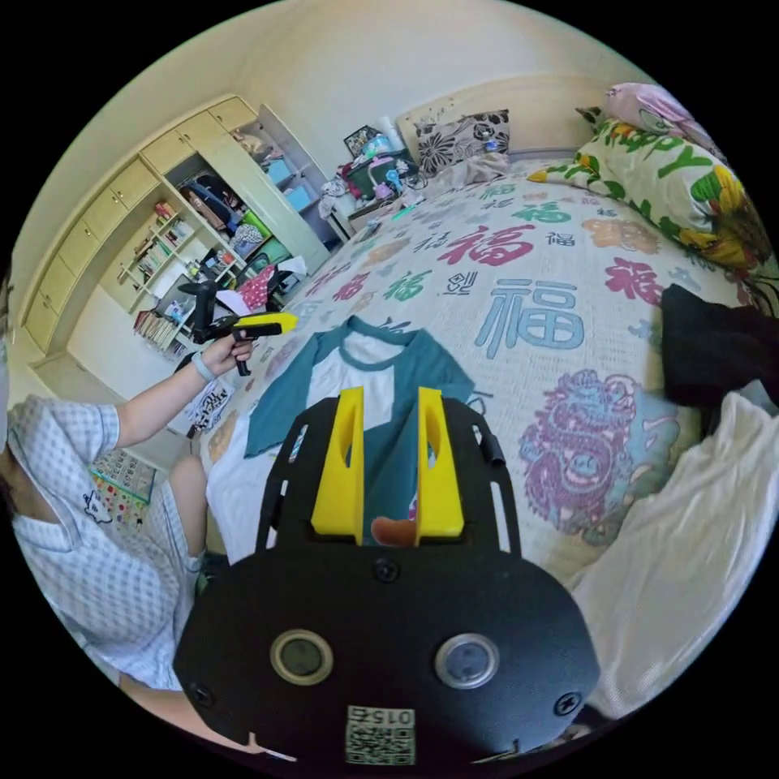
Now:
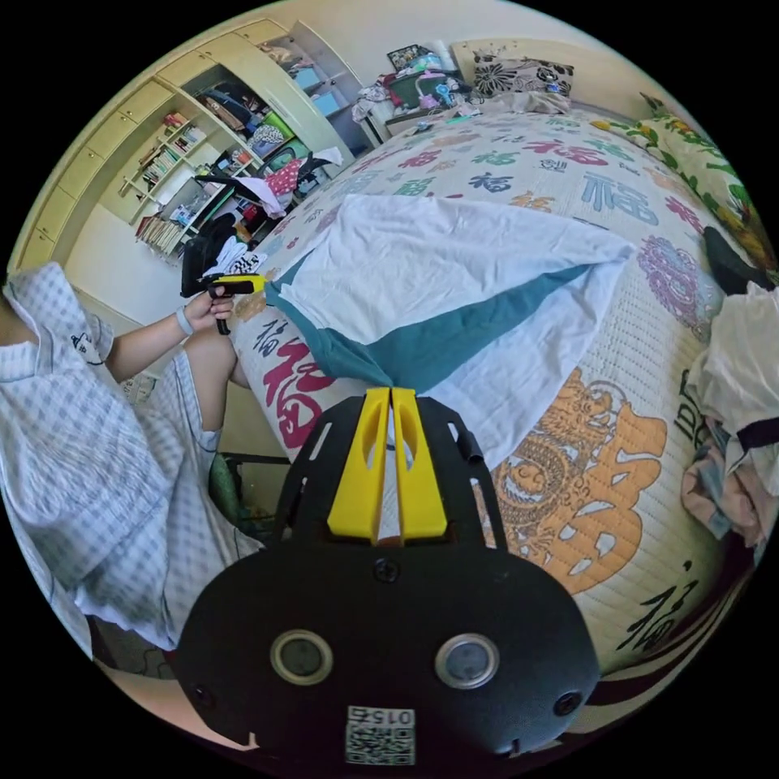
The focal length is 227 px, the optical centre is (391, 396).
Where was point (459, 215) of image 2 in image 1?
hidden
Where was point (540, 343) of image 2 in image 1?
hidden
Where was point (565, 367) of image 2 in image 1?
hidden
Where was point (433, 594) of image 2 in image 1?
on the gripper
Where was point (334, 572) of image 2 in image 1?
on the gripper
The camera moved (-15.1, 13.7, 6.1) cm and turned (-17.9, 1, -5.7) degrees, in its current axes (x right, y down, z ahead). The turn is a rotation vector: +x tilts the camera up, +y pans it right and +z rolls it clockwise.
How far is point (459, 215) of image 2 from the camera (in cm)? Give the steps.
In image 1: hidden, so can't triangulate
Estimated depth ≈ 23.8 cm
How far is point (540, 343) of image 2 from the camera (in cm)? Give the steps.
In image 1: hidden, so can't triangulate
Estimated depth ≈ 15.7 cm
